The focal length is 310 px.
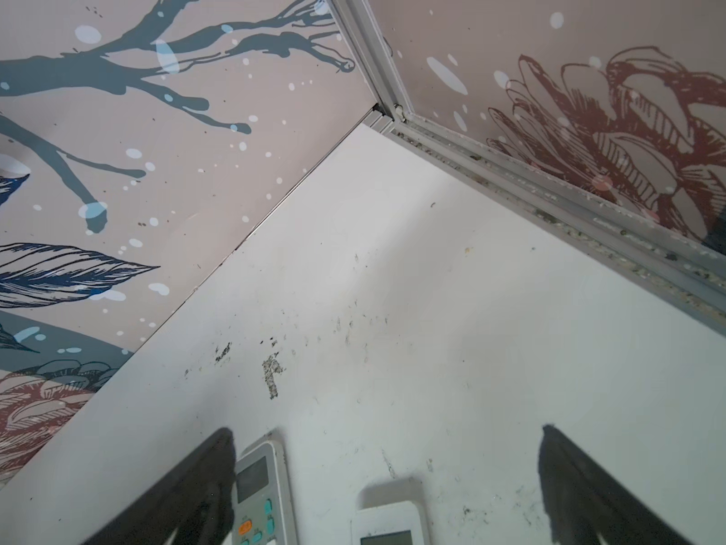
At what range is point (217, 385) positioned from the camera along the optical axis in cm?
37.5

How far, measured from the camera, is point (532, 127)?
29.2cm

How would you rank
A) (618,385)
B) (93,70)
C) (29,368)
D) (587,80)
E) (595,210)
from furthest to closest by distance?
(29,368), (93,70), (595,210), (587,80), (618,385)

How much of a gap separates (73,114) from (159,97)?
0.280 feet

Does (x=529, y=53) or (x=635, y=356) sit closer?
(x=635, y=356)

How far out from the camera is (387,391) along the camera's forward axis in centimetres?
26.5

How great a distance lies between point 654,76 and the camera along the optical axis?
172 mm

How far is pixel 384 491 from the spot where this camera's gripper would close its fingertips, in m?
0.17

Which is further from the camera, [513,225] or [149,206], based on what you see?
[149,206]

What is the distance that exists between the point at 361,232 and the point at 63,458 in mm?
512

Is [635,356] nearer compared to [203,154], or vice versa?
[635,356]

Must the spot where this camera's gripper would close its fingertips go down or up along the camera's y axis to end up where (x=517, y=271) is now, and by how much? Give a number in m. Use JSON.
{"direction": "up", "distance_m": 0.050}

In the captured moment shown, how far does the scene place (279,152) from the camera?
0.48 meters

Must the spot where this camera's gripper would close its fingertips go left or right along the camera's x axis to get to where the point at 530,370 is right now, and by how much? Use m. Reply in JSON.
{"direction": "right", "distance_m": 0.116}

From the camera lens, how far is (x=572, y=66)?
0.21m

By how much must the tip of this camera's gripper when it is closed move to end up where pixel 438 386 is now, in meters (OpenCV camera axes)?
(0.055, 0.037, 0.149)

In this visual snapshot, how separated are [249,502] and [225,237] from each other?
35.6cm

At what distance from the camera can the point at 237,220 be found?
504 mm

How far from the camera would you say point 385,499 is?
0.23 meters

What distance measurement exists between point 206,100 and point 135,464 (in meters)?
0.42

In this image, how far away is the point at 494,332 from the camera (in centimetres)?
23.9

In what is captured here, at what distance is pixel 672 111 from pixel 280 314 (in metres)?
0.38

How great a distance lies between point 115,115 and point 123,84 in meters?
0.03

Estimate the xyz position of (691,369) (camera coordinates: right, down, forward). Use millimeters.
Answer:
(200, 55, 170)

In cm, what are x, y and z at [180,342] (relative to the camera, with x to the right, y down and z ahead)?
(-25.2, 9.1, 45.1)

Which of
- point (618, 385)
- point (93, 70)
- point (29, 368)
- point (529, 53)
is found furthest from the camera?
point (29, 368)

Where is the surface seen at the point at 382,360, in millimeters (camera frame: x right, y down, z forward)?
(19, 75, 280)
